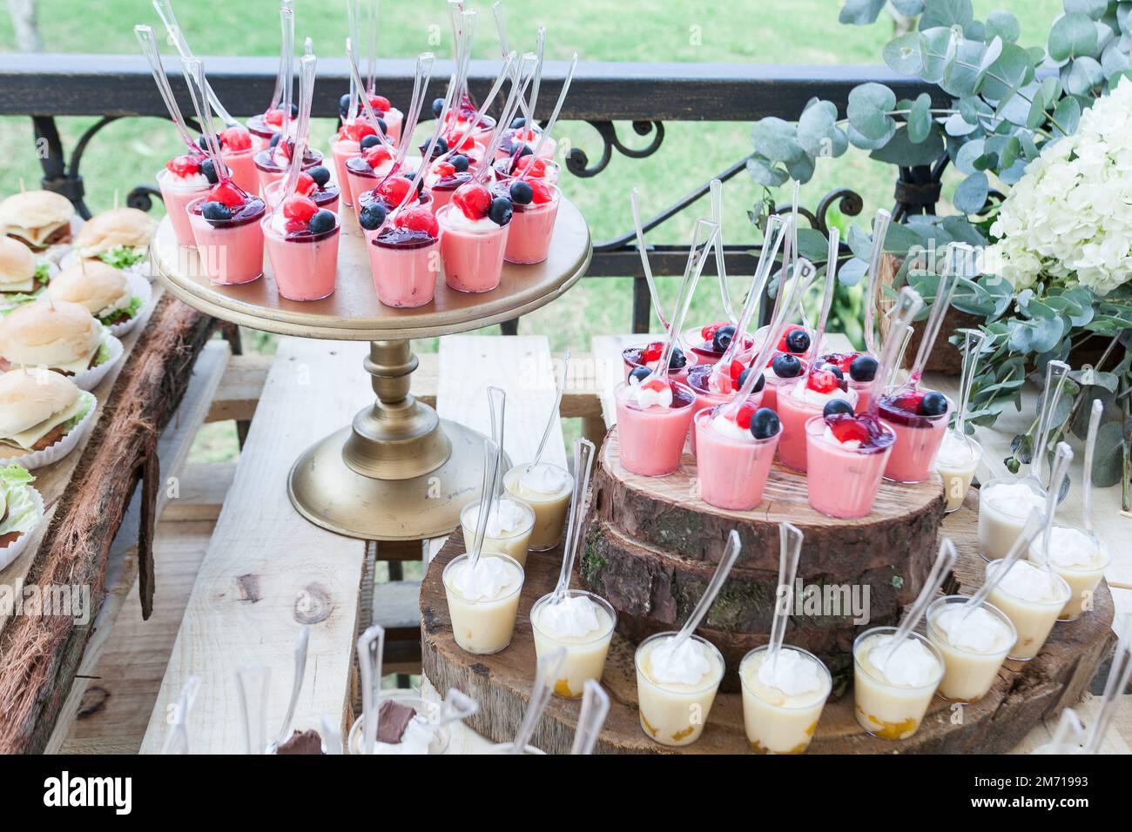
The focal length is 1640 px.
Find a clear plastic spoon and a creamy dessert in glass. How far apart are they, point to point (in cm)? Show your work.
Clear plastic spoon: pixel (576, 514), depth ≈ 92.2 cm
Creamy dessert in glass: pixel (782, 699), depth ≈ 85.7 cm
Difference across the image ≈ 14.3 cm
Depth difference = 92.2 − 85.7 = 6.5 cm
Total distance = √(difference across the image² + depth difference²) = √(14.3² + 6.5²) = 15.7 cm
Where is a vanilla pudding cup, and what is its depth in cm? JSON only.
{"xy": [676, 687], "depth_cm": 85.9}
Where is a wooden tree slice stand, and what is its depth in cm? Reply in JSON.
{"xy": [754, 576], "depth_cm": 88.2}
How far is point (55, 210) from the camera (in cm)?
131.3
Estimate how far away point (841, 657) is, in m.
0.914
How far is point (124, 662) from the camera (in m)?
1.097
